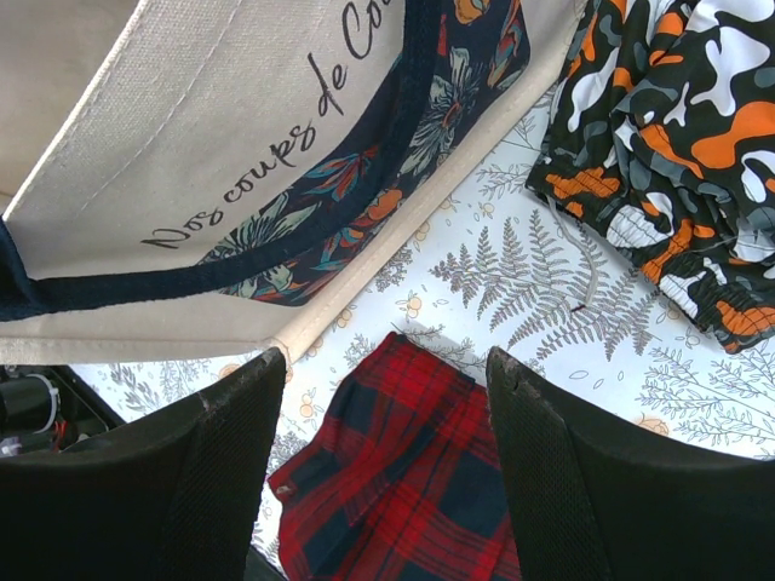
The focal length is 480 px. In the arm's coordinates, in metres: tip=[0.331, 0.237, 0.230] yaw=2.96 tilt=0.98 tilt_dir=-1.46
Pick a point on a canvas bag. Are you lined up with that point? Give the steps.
Canvas bag: pixel (248, 72)
Going straight down, the gripper lands at: (501, 336)
Gap right in the image ≈ -0.023 m
Gap up in the image ≈ 0.078 m
Image right, in the arm's axes = (cos(yaw), sin(yaw)) = (cos(2.96), sin(2.96)) = (-0.984, 0.181)
Image up, in the arm's axes = (-sin(yaw), cos(yaw)) = (-0.181, -0.984)
Move = gap right × image right + gap up × image up = -0.023 × (-0.984, 0.181) + 0.078 × (-0.181, -0.984) = (0.009, -0.081) m
New position = tip + move = (0.331, 0.237) + (0.009, -0.081) = (0.340, 0.156) m
Distance to move = √(0.009² + (-0.081)²) = 0.081 m
Lined up (within 0.02 m)? 0.081 ≥ 0.02, so no
